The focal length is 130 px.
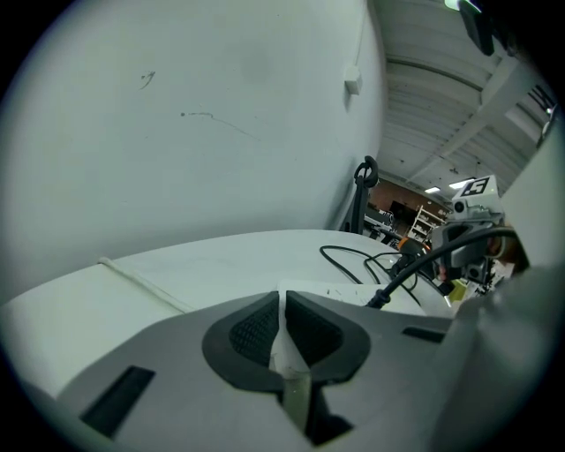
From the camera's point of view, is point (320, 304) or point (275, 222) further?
point (275, 222)

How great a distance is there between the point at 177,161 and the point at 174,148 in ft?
0.055

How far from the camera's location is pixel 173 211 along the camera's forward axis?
0.162 meters

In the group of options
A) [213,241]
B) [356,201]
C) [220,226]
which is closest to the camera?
[213,241]

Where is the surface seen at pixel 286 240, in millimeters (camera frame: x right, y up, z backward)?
(8, -31, -285)

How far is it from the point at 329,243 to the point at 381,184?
4.217m

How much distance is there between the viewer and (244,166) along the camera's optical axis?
22.7cm

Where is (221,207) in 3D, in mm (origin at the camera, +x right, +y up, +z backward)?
(-111, 33, -226)

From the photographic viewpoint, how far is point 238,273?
162 mm

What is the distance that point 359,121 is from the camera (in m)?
0.577

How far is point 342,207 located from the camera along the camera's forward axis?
100.2cm

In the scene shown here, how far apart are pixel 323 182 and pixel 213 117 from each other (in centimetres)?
46.2

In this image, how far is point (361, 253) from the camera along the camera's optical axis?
320mm

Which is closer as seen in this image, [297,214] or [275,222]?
[275,222]

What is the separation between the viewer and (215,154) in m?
0.177

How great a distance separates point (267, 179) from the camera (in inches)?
11.14

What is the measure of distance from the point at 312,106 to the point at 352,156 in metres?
0.566
